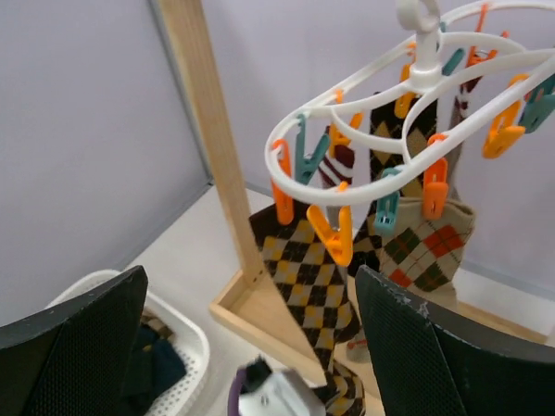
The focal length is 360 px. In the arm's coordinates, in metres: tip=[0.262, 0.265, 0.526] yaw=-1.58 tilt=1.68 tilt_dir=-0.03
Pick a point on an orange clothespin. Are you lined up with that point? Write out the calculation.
Orange clothespin: pixel (337, 241)
Going straight down, the gripper lands at: (281, 401)
Error right in the picture ≈ 0.052 m
Error up in the picture ≈ 0.096 m
Picture right, in the arm's axes = (cos(yaw), sin(yaw)) = (cos(-1.58), sin(-1.58)) = (-0.009, -1.000)
Picture up, in the arm's axes = (-sin(yaw), cos(yaw)) = (1.000, -0.009)
Move = error right * picture right + error up * picture up = 0.052 * (-0.009, -1.000) + 0.096 * (1.000, -0.009) = (0.096, -0.053) m
New position = tip + move = (0.262, 0.265) + (0.096, -0.053) = (0.358, 0.212) m
Distance to move = sqrt(0.096^2 + (-0.053)^2) = 0.110 m
Lined up (within 0.02 m)? 0.110 >= 0.02, so no
